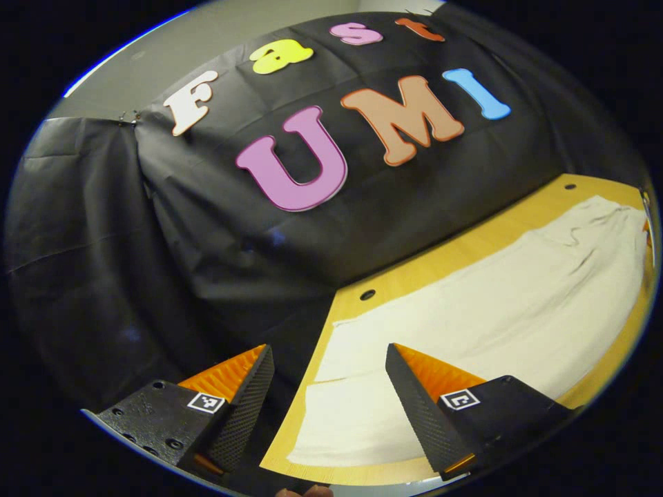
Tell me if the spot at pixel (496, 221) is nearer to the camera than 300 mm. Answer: no
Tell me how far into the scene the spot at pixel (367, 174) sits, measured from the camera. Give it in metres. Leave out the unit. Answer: 0.608
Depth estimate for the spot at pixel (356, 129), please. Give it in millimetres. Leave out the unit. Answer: 555
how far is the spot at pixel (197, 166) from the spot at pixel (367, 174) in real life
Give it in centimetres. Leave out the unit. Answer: 56.2
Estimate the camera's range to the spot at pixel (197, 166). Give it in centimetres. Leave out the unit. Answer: 59.9
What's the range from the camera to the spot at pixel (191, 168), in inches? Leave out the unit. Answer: 23.5
